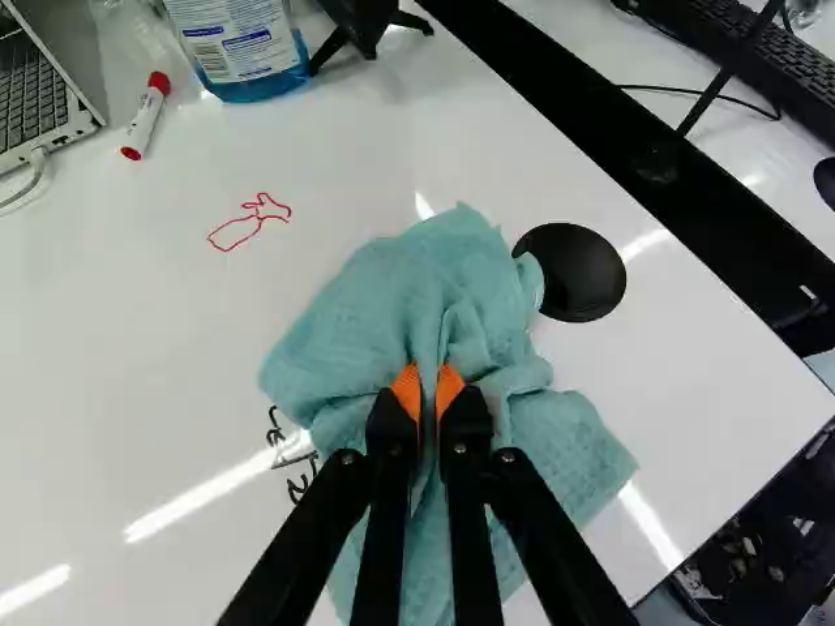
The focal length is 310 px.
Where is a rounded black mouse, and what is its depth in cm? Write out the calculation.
Pixel: (583, 270)
Edge pixels: (550, 223), (597, 318)
Apparent span = √((597 − 550)² + (318 − 223)²) = 106 px
Actual span ≈ 8.8 cm
Depth = focal length × actual span / apparent span = 310 × 8.8 / 106 = 25.7 cm
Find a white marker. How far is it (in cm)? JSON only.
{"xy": [140, 129], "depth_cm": 29.8}
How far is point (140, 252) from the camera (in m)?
0.259
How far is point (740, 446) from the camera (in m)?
0.198
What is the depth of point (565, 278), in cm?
24.3
